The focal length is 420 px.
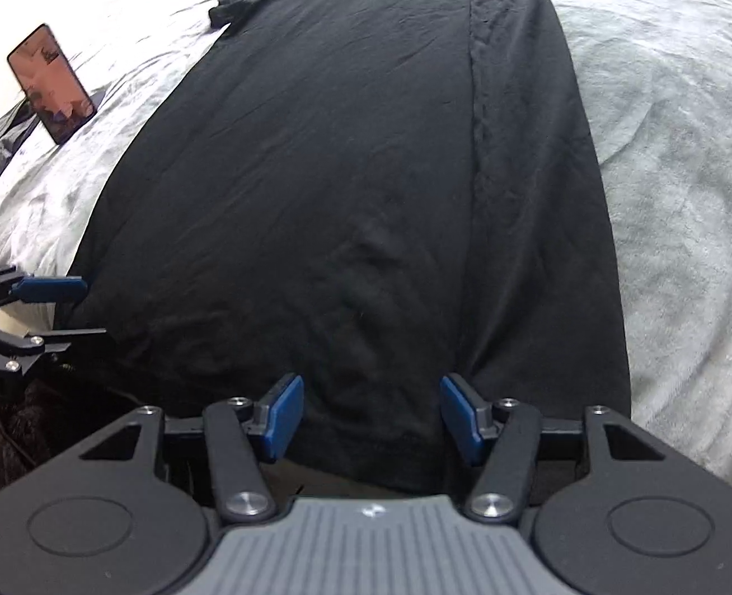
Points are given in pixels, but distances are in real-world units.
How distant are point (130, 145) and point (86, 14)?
5.718 feet

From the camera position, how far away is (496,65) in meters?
0.239

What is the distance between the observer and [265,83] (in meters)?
0.300

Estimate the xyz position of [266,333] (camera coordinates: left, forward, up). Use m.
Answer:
(0.047, 0.193, -0.017)

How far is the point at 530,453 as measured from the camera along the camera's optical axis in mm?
71

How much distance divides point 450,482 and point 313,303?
0.331 feet

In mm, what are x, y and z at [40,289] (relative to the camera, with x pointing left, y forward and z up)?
(236, 233, 3)

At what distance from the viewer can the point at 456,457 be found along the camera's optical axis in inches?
5.73

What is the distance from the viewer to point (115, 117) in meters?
0.375

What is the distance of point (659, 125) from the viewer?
186mm

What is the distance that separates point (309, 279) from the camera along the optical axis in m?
0.200

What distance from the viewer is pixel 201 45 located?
0.394 m

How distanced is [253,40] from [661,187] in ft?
1.263

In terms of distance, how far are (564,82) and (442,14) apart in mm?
143

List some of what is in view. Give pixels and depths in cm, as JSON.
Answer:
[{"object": "phone", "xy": [53, 82], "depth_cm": 37.2}, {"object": "black t-shirt", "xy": [529, 181], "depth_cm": 19.2}]

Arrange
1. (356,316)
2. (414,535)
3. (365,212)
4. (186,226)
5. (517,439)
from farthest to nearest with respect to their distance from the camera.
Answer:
(186,226)
(365,212)
(356,316)
(517,439)
(414,535)

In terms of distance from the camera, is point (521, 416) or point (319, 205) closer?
point (521, 416)

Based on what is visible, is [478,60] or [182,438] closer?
[182,438]
